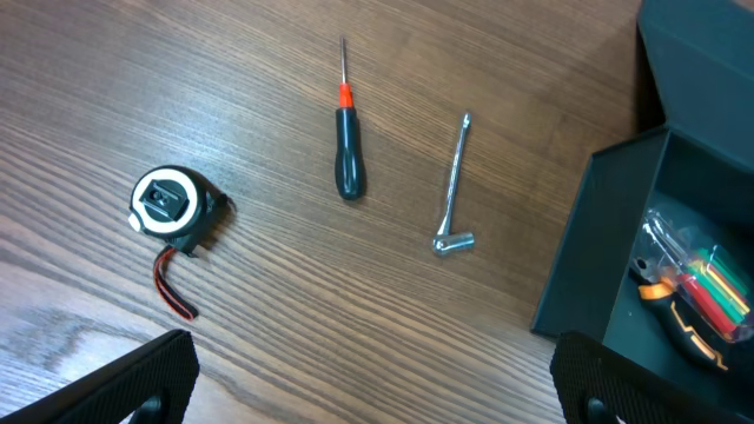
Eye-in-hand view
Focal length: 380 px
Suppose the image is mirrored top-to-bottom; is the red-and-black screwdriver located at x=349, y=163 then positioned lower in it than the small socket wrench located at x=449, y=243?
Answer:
Yes
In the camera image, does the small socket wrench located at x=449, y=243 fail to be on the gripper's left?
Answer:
Yes
